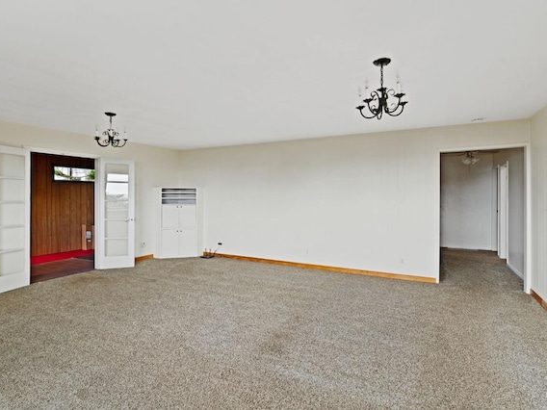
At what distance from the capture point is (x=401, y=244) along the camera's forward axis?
17.7 ft

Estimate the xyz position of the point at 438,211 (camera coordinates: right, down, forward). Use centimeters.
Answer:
(265, 10, 513)

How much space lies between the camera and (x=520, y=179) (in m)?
5.43

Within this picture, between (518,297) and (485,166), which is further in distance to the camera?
(485,166)

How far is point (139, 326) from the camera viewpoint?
3.33 metres

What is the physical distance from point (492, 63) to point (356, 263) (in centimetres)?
380

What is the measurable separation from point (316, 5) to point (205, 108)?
95.2 inches

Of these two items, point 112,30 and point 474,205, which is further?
point 474,205

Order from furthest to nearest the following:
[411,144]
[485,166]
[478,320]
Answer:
[485,166], [411,144], [478,320]

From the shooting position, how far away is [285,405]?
6.85ft

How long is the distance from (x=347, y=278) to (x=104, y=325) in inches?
144

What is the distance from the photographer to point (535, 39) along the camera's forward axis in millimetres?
2305

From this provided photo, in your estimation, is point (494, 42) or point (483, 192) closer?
point (494, 42)

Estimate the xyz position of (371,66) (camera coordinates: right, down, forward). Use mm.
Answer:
(851, -1205, 2776)

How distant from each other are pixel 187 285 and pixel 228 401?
2979 millimetres

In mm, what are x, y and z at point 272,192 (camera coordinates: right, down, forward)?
(-33, -250, 6605)

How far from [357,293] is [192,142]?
4.37 metres

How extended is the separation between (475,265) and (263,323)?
5.19 metres

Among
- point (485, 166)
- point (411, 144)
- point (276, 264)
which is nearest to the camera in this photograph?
point (411, 144)

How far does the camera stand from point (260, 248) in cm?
675

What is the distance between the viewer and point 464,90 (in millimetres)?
3385

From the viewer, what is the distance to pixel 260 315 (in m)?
3.68

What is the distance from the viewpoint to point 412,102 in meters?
3.80
